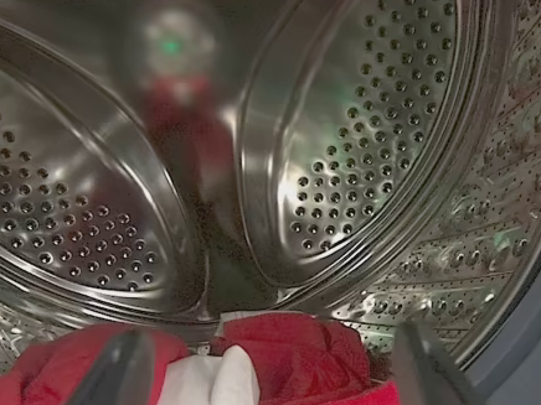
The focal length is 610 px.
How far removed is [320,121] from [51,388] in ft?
1.028

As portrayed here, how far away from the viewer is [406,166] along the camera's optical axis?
1.772 ft

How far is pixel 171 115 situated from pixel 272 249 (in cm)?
14.6

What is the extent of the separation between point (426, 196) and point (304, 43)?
0.554 ft

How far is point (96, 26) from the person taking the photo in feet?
1.522

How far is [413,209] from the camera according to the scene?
21.33 inches

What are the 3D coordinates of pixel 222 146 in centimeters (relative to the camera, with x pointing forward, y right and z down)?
(50.1, -3.8, -4.3)

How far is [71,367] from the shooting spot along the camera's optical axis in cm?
29.4

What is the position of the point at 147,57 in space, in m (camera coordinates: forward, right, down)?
(0.475, -0.092, -0.107)

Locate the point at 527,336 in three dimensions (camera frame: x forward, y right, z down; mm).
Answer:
(230, 101, 53)

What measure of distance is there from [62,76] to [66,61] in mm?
12

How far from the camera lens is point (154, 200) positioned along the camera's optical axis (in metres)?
0.519

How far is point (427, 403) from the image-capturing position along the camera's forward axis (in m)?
0.081

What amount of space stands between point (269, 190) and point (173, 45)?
0.448ft

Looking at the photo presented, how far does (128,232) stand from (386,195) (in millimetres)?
231

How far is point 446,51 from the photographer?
0.505m

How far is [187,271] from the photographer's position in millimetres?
552

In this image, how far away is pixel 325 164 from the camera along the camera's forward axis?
52.7 centimetres
